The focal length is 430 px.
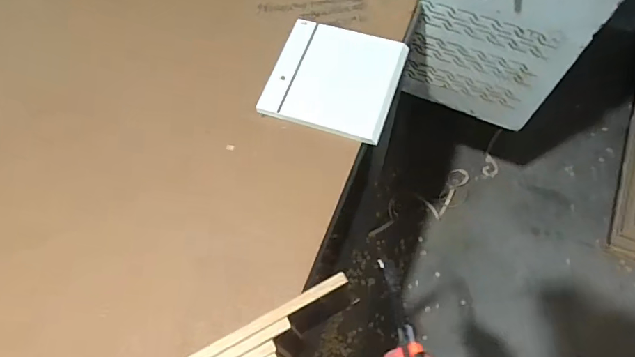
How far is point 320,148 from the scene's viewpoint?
0.611 m

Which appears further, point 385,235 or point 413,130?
point 413,130

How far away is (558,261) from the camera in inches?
57.09

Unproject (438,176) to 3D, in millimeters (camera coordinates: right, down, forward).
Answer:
(426, -9, 1510)

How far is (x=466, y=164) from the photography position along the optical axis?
1.534 metres

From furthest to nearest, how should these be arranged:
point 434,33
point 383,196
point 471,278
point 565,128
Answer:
1. point 565,128
2. point 383,196
3. point 471,278
4. point 434,33

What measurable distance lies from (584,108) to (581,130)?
87mm

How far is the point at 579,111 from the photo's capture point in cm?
175.2

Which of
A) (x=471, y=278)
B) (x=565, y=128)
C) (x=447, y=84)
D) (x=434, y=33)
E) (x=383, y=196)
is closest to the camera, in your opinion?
(x=434, y=33)

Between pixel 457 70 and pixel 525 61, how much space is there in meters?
0.136

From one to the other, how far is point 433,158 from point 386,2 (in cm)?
88.3

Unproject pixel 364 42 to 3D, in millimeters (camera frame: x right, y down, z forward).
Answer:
(78, -226, 719)

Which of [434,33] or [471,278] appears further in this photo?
[471,278]

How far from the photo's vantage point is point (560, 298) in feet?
4.699

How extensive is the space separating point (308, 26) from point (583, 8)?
43.6 cm

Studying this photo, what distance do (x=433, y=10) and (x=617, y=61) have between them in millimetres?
1251

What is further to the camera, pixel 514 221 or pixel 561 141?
pixel 561 141

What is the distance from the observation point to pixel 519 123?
3.174ft

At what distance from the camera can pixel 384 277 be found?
54.51 inches

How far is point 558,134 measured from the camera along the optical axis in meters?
1.817

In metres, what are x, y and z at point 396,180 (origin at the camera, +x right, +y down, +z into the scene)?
(0.280, 0.006, 1.527)

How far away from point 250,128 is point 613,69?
1.599 meters

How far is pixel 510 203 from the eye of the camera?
4.930ft
